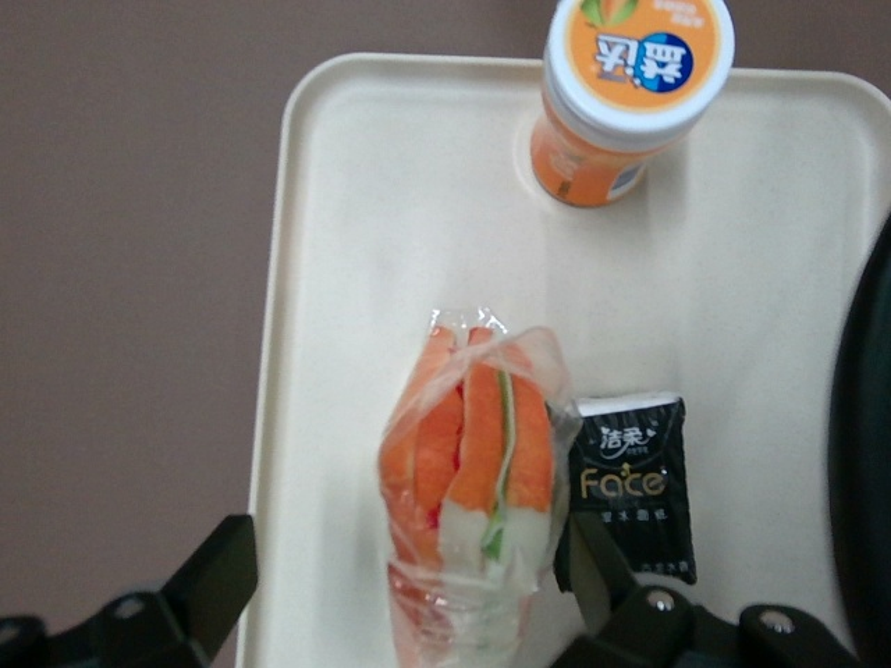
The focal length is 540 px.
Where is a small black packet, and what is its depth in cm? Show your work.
Pixel: (627, 455)
Edge pixels: (571, 496), (687, 488)
Span in pixels = √((687 - 571)² + (496 - 488)²) = 116 px
Actual span ≈ 4.3 cm
Depth = focal length · actual span / span in pixels = 540 · 4.3 / 116 = 20.0 cm
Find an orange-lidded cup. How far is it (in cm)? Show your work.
Pixel: (635, 68)
Edge pixels: (543, 102), (709, 102)
Span in pixels = 709 - 543 = 166 px
Actual span ≈ 4.8 cm
Depth = focal length · actual span / span in pixels = 540 · 4.8 / 166 = 15.6 cm
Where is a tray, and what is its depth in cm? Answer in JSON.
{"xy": [703, 288], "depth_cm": 23.0}
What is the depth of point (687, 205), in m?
0.23
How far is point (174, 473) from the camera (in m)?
0.24
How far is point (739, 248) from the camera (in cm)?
23.0
